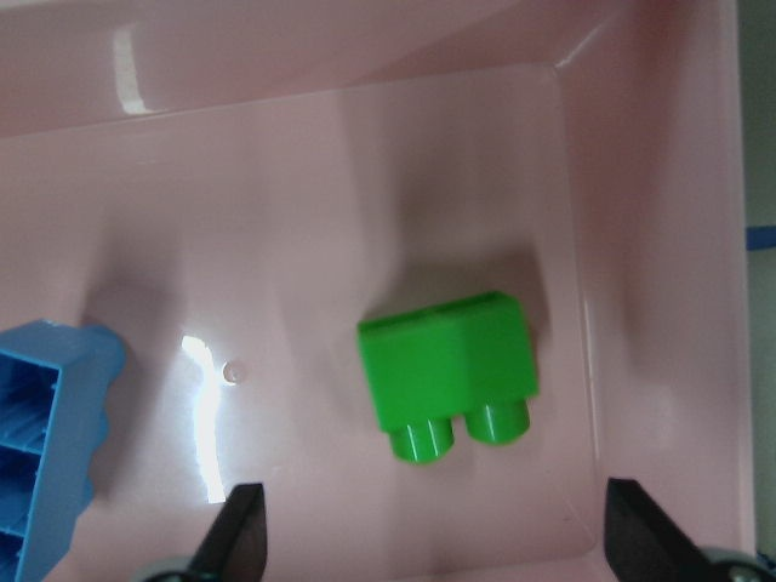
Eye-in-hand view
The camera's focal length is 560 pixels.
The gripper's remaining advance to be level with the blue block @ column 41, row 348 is 0.04 m.
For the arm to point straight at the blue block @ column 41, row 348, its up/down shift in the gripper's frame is 0.03 m up.
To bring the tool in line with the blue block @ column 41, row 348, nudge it left.
